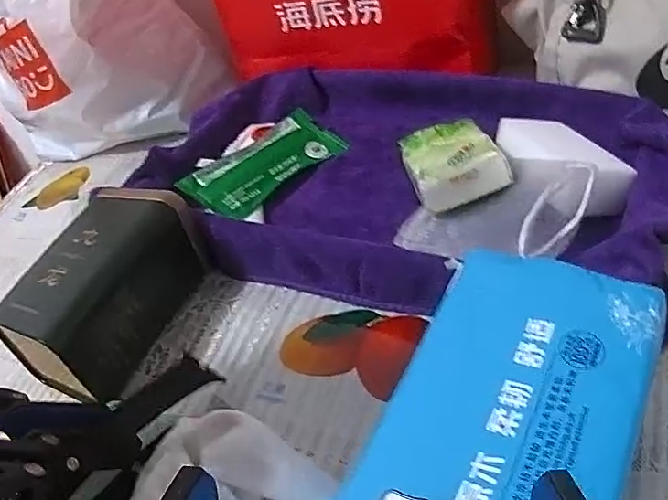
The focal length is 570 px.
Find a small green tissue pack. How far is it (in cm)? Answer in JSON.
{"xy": [455, 159], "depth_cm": 30.4}
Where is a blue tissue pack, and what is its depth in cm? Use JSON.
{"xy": [491, 442], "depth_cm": 17.2}
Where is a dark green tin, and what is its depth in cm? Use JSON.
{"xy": [107, 287], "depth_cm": 27.4}
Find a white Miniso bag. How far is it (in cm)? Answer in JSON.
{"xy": [52, 13], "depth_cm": 36.5}
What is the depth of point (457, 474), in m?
0.168
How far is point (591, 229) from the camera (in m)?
0.300
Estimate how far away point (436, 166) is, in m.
0.311
